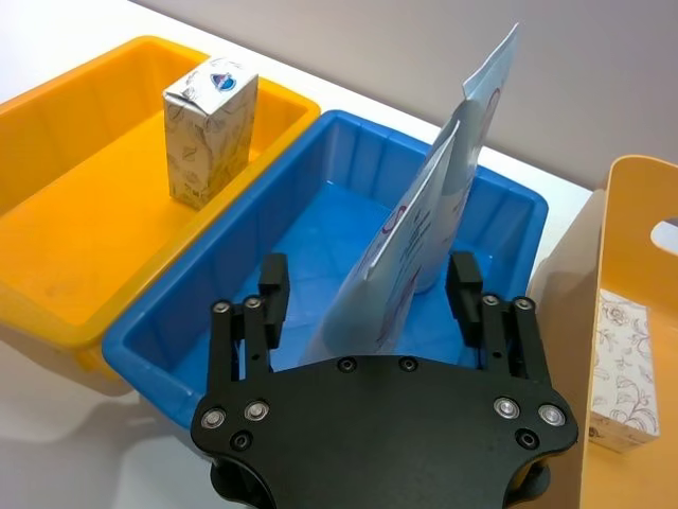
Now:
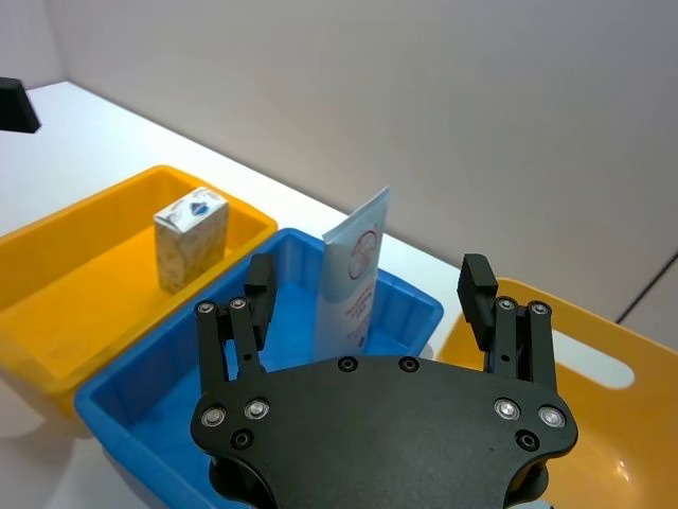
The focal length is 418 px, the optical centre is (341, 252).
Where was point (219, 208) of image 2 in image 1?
[248, 82]
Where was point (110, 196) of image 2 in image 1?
[85, 77]
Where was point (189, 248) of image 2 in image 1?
[215, 138]
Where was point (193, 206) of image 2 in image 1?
[215, 78]
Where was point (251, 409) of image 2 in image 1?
on the gripper
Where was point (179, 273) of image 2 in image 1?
[201, 176]
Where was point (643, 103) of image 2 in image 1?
out of view
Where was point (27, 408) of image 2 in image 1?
[30, 364]
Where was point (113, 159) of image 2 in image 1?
[72, 38]
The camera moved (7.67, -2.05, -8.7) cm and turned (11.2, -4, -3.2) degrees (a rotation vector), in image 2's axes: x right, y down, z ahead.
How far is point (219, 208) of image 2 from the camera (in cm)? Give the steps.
In image 1: (248, 82)
Lens distortion: small
With the camera's turn undone = (248, 82) rotated by (-11.2, 4, 3.2) degrees = (289, 169)
Shift in x = 289 - 219 = 70 px
Pixels from centre = 289 - 341 = -52 px
Depth = (focal length · move right - pixels from centre · move ahead) / shift = (418 · 7.67 - (-52) · (-8.7)) / 70 = (3206.06 - 452.4) / 70 = 2753.66 / 70 = 39.3 cm
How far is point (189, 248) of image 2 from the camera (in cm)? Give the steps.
In image 1: (215, 138)
Lens distortion: small
With the camera's turn undone = (215, 138) rotated by (-11.2, 4, 3.2) degrees = (254, 218)
Shift in x = 254 - 189 = 65 px
Pixels from centre = 254 - 341 = -87 px
Depth = (focal length · move right - pixels from centre · move ahead) / shift = (418 · 7.67 - (-87) · (-8.7)) / 65 = (3206.06 - 756.9) / 65 = 2449.16 / 65 = 37.7 cm
